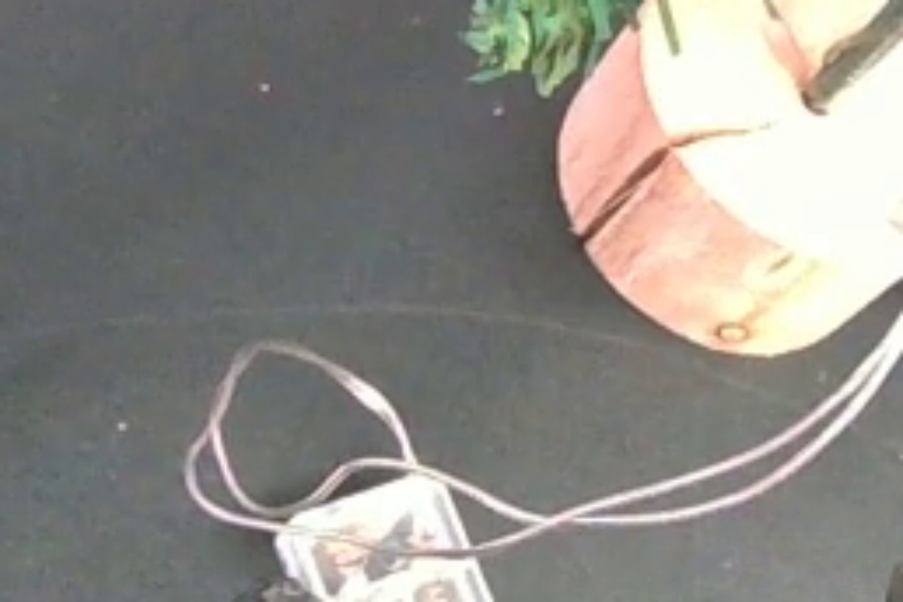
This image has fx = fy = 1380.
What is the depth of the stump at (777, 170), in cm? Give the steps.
True size: about 8.3 cm
Edges: (635, 28), (890, 283)
Apparent size = sqrt((890 - 635)^2 + (283 - 28)^2) = 361 px
Distance from the camera = focal length * true size / apparent size = 1380 * 8.3 / 361 = 31.7 cm
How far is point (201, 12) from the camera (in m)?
0.331
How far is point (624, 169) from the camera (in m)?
0.321
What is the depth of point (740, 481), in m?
0.327
